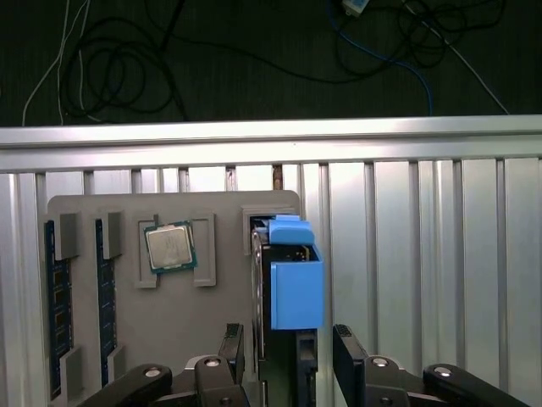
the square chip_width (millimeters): 36
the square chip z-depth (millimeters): 264
